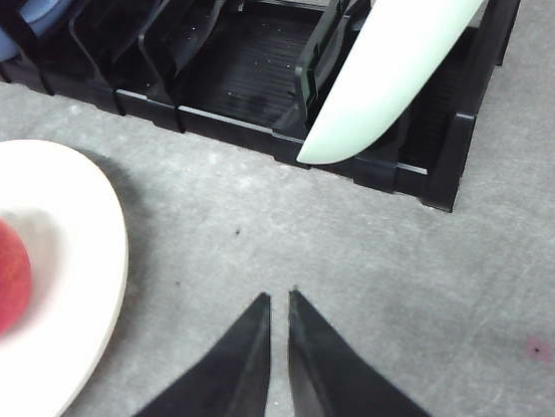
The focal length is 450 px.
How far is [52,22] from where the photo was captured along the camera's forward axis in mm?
341

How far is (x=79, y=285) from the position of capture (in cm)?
26.2

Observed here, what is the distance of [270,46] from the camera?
0.316 metres

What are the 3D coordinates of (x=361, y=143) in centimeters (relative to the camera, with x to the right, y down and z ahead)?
(3.3, -2.5, 17.6)

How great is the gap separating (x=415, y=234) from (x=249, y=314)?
0.151 meters

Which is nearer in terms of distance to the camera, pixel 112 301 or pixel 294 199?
pixel 112 301

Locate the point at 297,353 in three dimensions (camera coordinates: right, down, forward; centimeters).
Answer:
(0.4, 3.1, 10.0)

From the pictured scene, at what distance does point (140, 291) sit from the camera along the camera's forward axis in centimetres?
25.8

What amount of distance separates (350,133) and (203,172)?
14.3 centimetres

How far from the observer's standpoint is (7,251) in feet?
0.789

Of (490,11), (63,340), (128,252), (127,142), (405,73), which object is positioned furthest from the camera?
(127,142)

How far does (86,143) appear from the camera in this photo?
31.9 centimetres

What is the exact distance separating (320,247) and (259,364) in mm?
156

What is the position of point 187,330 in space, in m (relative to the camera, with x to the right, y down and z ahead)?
(-0.048, 0.064, 0.242)

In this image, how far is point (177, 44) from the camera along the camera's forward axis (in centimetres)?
30.3

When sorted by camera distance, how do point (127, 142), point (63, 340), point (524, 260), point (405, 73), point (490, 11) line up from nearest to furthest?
1. point (405, 73)
2. point (490, 11)
3. point (524, 260)
4. point (63, 340)
5. point (127, 142)

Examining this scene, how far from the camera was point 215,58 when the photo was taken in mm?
317

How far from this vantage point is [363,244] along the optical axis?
24.2 centimetres

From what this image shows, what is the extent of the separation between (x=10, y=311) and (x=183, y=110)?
14.8 centimetres

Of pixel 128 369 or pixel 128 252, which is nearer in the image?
pixel 128 369

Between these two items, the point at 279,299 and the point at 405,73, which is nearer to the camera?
the point at 405,73

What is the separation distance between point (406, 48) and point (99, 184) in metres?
0.208

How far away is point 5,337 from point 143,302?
8.3 centimetres
